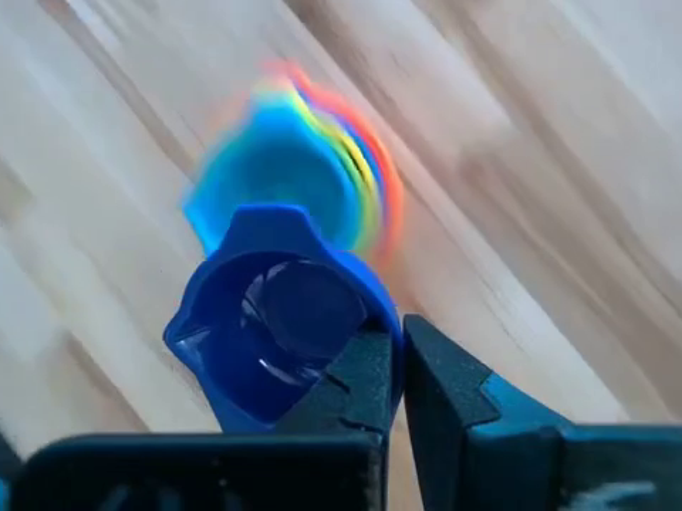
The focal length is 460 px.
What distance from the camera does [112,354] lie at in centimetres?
27.8

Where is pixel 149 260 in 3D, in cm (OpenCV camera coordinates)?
(-10.8, 0.3, 26.3)

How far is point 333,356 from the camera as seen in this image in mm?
116

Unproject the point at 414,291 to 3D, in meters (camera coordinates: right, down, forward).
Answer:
(0.037, 0.018, 0.230)

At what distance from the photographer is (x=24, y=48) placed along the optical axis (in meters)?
0.26

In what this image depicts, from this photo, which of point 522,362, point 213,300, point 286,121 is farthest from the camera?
point 522,362

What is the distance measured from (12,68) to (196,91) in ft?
0.39

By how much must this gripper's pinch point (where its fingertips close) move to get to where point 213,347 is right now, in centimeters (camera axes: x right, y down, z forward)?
(-4.5, 0.4, 0.6)

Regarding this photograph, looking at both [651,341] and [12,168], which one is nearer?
[651,341]

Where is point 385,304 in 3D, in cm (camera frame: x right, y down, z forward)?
(1.0, 1.0, 9.7)

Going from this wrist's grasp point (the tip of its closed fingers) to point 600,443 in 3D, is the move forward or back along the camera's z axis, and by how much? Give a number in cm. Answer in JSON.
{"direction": "back", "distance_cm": 7.5}

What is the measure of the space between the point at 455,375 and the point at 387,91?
0.579 ft

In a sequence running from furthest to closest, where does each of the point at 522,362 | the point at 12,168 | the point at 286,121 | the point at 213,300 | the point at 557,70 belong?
1. the point at 12,168
2. the point at 522,362
3. the point at 557,70
4. the point at 286,121
5. the point at 213,300

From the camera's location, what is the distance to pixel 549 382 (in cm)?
22.1

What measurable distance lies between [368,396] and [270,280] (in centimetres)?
5.7

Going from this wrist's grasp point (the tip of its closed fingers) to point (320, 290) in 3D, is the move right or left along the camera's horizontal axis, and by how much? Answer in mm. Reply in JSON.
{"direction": "left", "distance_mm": 18}

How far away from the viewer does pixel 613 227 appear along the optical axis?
20.5cm

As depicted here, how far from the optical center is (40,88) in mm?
265

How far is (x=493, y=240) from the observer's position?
0.22 meters

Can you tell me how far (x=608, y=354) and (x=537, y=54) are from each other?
0.14 meters

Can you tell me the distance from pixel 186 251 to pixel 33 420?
0.538 feet

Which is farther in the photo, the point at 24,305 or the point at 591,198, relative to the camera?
the point at 24,305

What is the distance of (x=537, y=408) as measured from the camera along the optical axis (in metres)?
0.06

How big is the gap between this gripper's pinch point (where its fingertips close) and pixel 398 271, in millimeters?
123

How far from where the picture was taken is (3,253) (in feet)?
0.94

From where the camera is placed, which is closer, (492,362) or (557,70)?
(557,70)

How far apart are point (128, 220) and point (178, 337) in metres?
0.18
